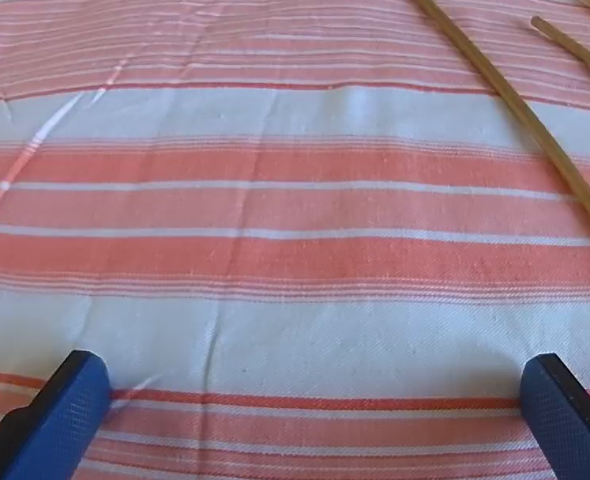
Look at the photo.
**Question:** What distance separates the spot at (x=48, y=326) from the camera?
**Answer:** 11.7 cm

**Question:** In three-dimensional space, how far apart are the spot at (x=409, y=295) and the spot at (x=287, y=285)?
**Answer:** 3.1 cm

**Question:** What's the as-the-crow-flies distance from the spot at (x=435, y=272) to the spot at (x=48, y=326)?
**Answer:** 10.3 cm

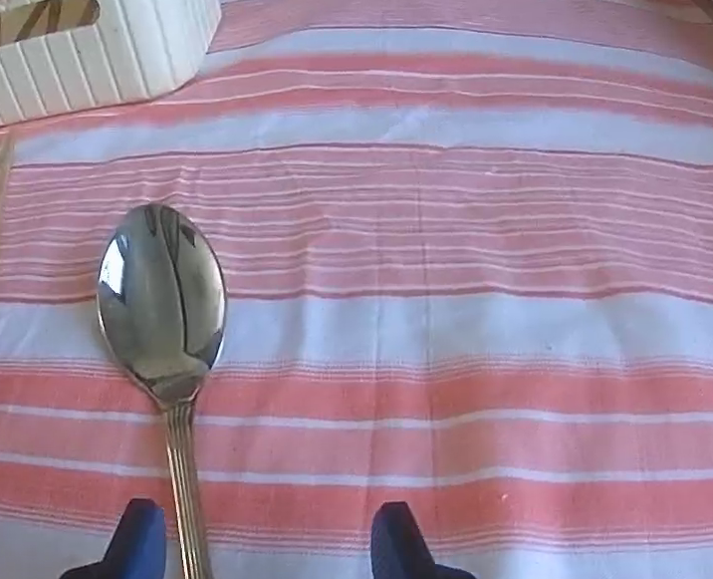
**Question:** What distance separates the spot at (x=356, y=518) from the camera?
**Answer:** 14.3 cm

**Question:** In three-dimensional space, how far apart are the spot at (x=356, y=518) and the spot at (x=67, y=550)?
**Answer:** 7.6 cm

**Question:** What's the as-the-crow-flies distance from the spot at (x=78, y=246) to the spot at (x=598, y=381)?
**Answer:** 18.8 cm

